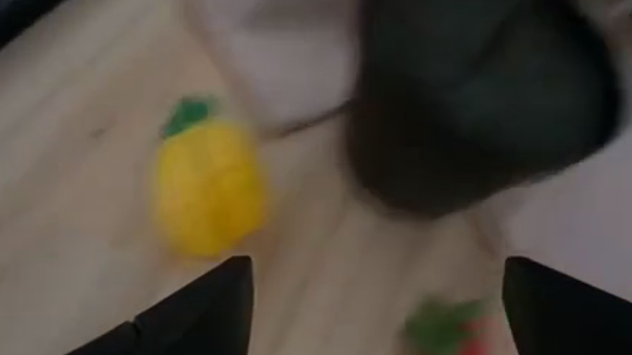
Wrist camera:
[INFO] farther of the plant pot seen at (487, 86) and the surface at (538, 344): The plant pot seen at (487, 86)
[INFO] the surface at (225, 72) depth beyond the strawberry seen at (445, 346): 2.8 inches
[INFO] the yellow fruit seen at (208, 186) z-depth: 7.7 inches
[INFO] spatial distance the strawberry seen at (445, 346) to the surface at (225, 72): 6.9 inches
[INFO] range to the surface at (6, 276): 7.8 inches
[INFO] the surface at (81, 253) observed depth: 8.2 inches
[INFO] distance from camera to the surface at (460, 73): 7.6 inches
